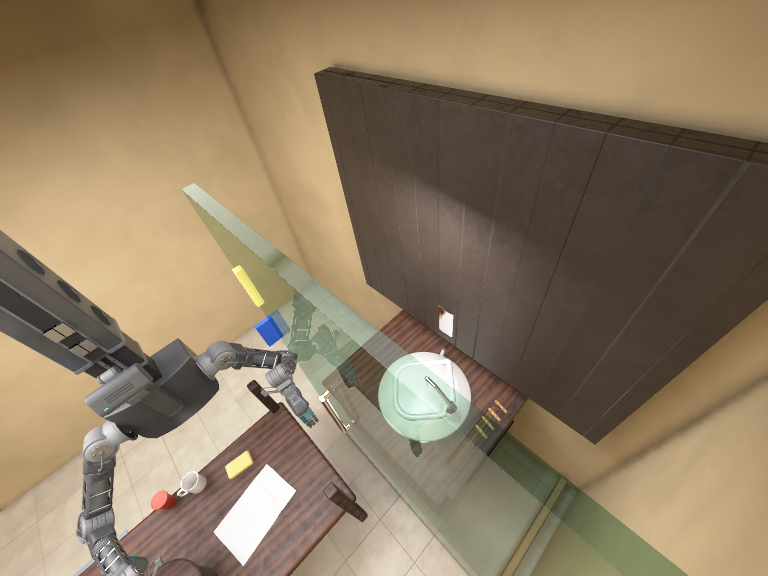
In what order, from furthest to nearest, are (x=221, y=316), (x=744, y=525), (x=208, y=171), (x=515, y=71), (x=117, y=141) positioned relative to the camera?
(x=221, y=316)
(x=208, y=171)
(x=117, y=141)
(x=515, y=71)
(x=744, y=525)

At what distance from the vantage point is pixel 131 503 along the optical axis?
2.38 meters

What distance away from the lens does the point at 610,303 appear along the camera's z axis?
0.97 meters

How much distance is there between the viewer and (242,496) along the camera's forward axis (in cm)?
159.0

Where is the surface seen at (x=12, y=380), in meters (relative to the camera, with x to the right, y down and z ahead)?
(-2.430, 0.605, 2.117)

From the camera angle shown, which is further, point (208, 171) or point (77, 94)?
point (208, 171)

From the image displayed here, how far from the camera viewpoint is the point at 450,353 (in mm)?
2053

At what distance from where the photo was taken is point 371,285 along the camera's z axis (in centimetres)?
224.6

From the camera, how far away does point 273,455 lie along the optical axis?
1.70 metres

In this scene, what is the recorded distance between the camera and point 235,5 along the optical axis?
63.70 inches

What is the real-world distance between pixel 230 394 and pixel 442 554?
2.05 metres

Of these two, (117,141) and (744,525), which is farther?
(117,141)

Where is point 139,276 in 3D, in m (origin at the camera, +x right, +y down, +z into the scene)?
(-1.776, -0.084, 2.351)

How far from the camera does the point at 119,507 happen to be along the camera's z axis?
237.1 cm

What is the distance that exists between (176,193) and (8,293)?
168.3 centimetres

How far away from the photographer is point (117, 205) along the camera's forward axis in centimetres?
206.3

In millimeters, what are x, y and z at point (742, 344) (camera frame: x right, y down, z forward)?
(963, 152, 869)

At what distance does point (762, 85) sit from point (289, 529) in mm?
2054

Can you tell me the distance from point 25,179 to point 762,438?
308.4 centimetres

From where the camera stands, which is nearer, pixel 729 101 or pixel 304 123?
pixel 729 101

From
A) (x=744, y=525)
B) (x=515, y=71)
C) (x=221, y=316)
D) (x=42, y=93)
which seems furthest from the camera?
(x=221, y=316)

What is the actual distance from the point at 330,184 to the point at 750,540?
2.06 m

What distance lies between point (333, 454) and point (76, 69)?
9.087 feet
